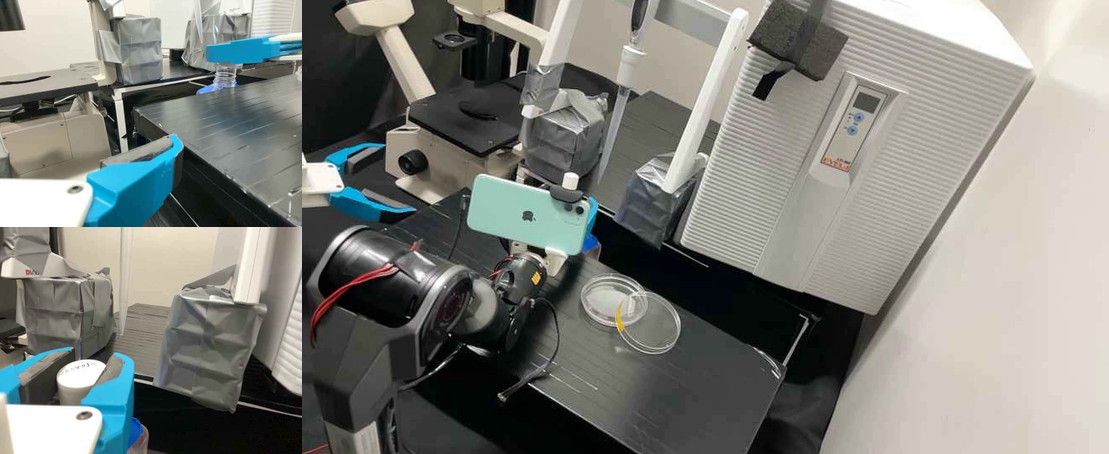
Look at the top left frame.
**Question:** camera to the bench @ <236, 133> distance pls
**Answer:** Approximately 19.0 cm

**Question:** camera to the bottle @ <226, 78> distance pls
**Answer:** Approximately 36.2 cm

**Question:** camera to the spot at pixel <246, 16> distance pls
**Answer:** Approximately 43.3 cm

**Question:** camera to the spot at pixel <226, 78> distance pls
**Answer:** Approximately 36.2 cm

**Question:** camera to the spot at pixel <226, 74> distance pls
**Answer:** Approximately 36.2 cm

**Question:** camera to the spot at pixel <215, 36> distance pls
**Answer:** Approximately 42.9 cm

